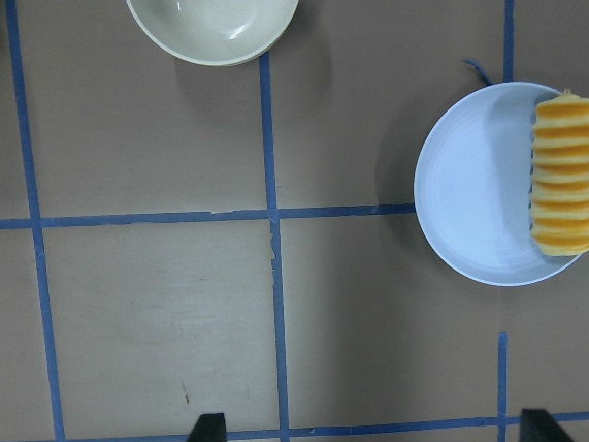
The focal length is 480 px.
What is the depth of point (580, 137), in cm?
44.0
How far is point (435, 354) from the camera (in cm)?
52.3
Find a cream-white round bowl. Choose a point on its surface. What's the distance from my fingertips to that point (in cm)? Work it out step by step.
Where the fingertips would meet: pixel (369, 421), depth ≈ 16.0 cm
Cream-white round bowl: pixel (202, 31), depth ≈ 45.7 cm
Ahead = object depth - fingertip depth = 45.7 - 16.0 = 29.7 cm
Right of the fingertips ≈ -13.7 cm
Down from the fingertips ≈ -26.6 cm
Straight-line distance = sqrt(ahead^2 + right^2 + down^2) = sqrt(29.7^2 + (-13.7)^2 + (-26.6)^2) = 42.2 cm
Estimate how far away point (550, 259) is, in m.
0.498
